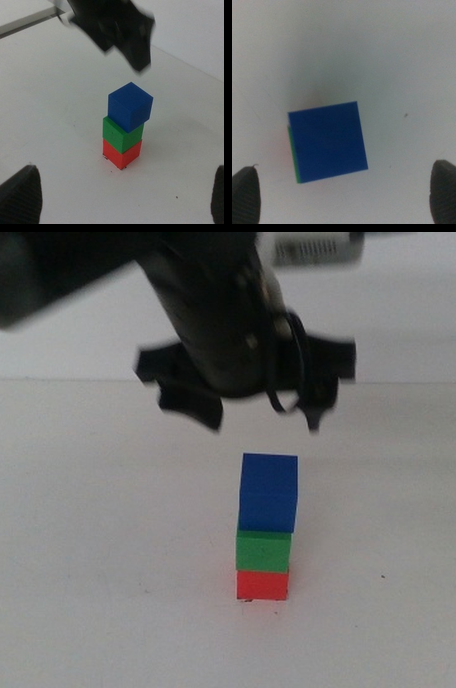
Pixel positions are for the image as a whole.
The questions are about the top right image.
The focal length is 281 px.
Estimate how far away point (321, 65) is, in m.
0.328
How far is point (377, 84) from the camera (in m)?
0.338
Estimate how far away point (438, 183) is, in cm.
11.0
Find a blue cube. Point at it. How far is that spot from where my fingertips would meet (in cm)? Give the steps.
Where the fingertips would meet: at (344, 185), depth ~ 11.9 cm
Blue cube: at (328, 141), depth ~ 18.0 cm
Ahead = object depth - fingertip depth = 18.0 - 11.9 = 6.1 cm
Right of the fingertips ~ -0.9 cm
Down from the fingertips ~ -1.2 cm
Distance = sqrt(ahead**2 + right**2 + down**2) = sqrt(6.1**2 + (-0.9)**2 + (-1.2)**2) = 6.3 cm
